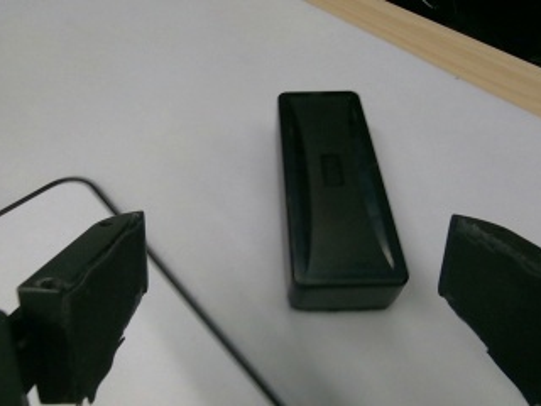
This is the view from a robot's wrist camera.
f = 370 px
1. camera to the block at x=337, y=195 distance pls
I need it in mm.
Around 172 mm.
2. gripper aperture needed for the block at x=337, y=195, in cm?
Around 4.6 cm.
